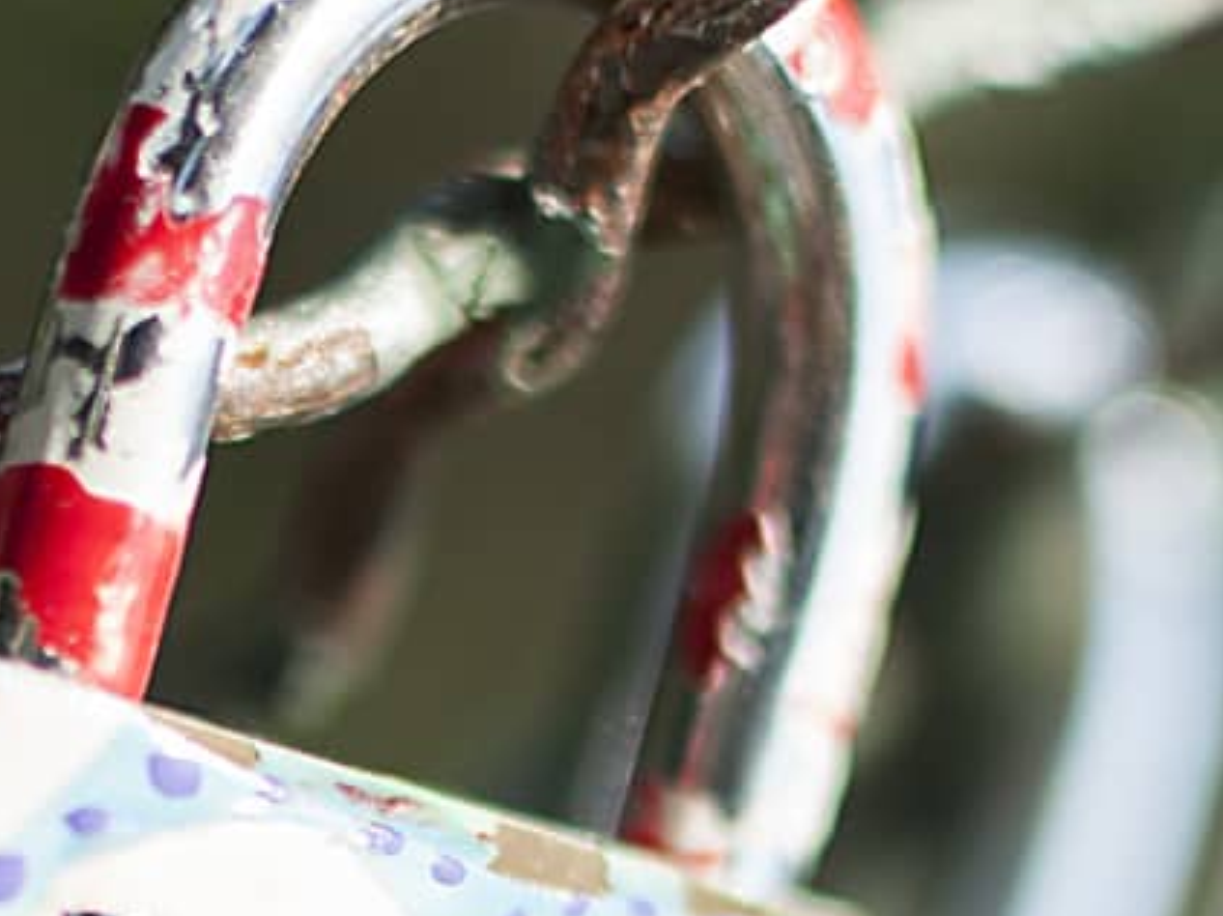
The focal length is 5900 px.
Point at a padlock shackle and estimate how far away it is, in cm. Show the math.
Position in the image: (215, 259)
Opposite edges: (143, 65), (894, 555)
Span in the image = √((894 − 143)² + (555 − 65)²) = 897 px
Real span ≈ 2.8 cm
Depth = focal length × real span / span in the image = 5900 × 2.8 / 897 = 18.4 cm
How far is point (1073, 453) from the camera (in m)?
0.258
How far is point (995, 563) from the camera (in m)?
0.265
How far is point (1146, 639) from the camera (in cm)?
26.6
